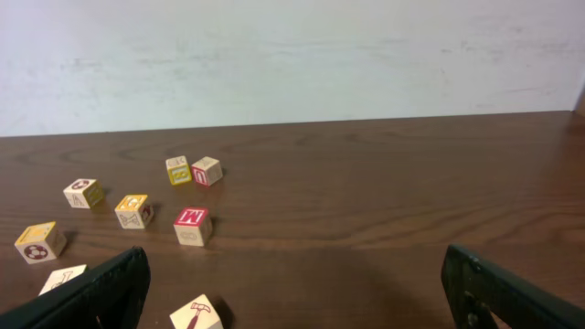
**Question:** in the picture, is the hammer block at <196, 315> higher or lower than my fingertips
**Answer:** lower

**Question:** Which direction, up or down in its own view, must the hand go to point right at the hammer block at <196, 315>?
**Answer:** down

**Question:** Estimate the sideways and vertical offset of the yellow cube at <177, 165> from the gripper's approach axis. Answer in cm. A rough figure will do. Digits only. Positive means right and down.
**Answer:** [-17, 11]

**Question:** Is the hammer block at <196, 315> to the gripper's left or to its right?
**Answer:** left

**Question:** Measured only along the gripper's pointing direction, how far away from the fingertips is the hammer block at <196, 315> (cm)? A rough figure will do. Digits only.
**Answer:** 9

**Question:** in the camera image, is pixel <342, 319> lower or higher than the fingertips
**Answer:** lower

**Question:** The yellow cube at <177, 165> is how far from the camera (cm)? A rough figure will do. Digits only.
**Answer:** 43

